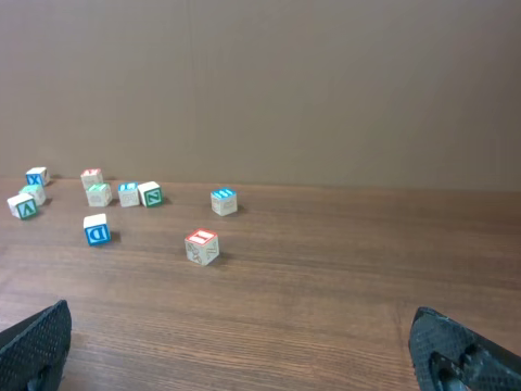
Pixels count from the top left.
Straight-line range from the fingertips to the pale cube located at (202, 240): 32.8 centimetres.
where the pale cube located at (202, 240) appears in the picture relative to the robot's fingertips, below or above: Above.
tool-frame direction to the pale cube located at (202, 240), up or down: Down.
